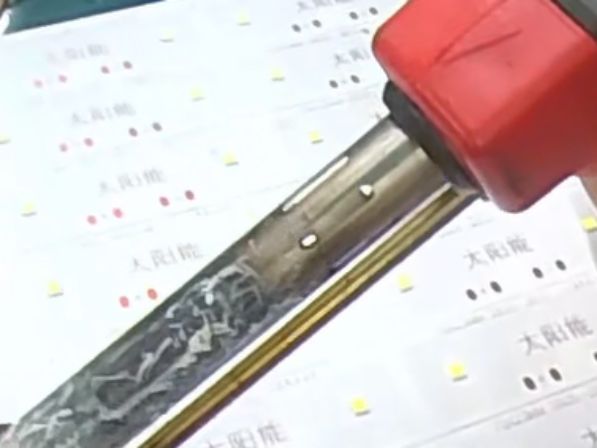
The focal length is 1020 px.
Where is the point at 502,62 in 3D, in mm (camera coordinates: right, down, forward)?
(26, -21, 129)

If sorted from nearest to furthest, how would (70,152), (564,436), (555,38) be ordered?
(555,38), (564,436), (70,152)

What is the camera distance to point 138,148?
0.238m

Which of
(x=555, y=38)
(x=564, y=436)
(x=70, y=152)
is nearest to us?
(x=555, y=38)

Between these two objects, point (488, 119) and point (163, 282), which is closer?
point (488, 119)

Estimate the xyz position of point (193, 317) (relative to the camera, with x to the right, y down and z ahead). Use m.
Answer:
(-0.015, 0.013, 0.145)

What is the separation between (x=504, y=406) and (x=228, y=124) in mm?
92

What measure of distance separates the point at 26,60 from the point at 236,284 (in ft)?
0.434

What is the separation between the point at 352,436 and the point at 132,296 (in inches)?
2.09

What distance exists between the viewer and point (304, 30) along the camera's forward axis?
27.0 centimetres

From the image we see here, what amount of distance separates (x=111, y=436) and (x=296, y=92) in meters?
0.128

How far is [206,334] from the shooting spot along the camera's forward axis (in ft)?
0.474

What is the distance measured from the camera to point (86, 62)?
0.253 meters

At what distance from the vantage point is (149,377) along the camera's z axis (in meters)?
0.146

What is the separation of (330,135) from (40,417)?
0.392 ft

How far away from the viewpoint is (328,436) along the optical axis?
7.69 inches

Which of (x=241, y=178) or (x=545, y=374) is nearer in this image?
(x=545, y=374)

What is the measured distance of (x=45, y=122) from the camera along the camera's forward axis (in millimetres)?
238

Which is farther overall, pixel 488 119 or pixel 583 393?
pixel 583 393

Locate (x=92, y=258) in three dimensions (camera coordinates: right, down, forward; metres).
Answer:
(-0.044, 0.007, 0.215)

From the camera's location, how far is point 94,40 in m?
0.257

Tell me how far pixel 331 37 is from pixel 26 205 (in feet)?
0.309

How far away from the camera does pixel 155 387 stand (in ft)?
0.480
